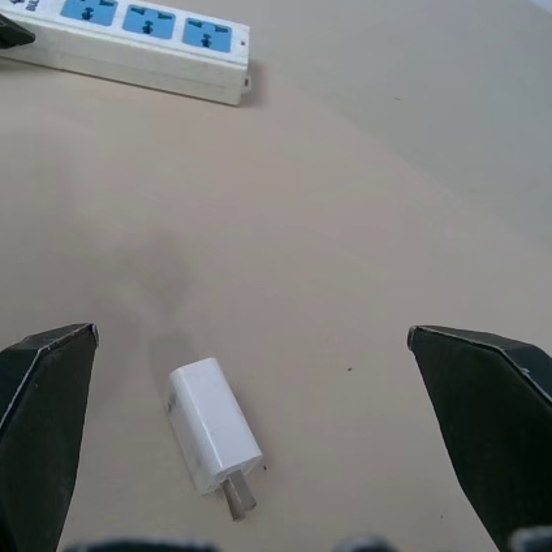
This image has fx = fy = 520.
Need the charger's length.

roughly 67 millimetres

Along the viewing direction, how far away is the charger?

roughly 210 millimetres

